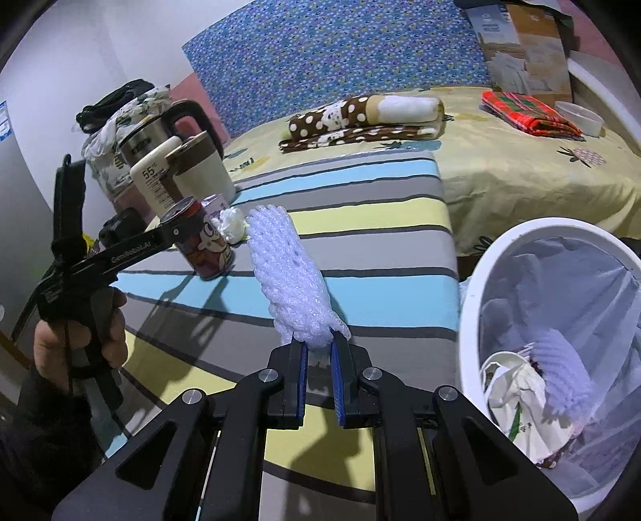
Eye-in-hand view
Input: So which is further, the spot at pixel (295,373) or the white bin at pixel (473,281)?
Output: the white bin at pixel (473,281)
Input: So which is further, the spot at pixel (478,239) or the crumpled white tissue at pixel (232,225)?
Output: the spot at pixel (478,239)
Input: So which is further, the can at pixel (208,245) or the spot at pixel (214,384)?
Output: the can at pixel (208,245)
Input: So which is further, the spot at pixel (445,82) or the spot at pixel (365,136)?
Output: the spot at pixel (445,82)
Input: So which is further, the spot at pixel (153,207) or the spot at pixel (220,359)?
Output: the spot at pixel (153,207)
